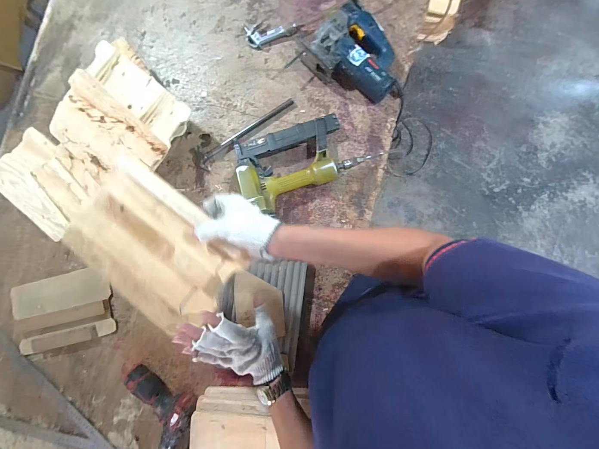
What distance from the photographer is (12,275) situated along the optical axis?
2.466 feet

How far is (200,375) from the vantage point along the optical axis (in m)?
0.688

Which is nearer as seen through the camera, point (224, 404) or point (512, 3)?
point (224, 404)

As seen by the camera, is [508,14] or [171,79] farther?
[508,14]

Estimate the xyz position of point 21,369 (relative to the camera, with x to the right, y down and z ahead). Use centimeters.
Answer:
(-78.4, 40.8, 74.8)

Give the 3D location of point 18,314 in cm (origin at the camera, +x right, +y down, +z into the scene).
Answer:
(-77.0, 24.6, 72.6)

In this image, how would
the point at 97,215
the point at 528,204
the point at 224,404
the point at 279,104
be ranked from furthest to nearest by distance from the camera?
1. the point at 528,204
2. the point at 279,104
3. the point at 224,404
4. the point at 97,215

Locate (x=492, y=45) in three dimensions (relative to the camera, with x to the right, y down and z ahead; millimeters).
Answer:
(985, -915, 1355)

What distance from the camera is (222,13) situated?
72.3cm

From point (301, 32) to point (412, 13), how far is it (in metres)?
0.292

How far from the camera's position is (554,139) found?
129.9cm

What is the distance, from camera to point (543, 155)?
1300 mm

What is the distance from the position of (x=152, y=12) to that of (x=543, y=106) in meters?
1.721

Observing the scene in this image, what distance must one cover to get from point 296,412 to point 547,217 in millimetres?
1475

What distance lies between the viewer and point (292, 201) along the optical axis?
27.54 inches

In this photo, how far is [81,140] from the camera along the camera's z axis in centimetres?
62.8

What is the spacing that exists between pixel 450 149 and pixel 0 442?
77.43 inches

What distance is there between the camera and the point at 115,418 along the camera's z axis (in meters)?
0.703

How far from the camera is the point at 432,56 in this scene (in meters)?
1.380

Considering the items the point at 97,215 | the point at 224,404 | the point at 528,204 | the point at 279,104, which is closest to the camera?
the point at 97,215

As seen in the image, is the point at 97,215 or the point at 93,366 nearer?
the point at 97,215

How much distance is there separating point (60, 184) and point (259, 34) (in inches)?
25.07

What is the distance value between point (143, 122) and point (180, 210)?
344 mm
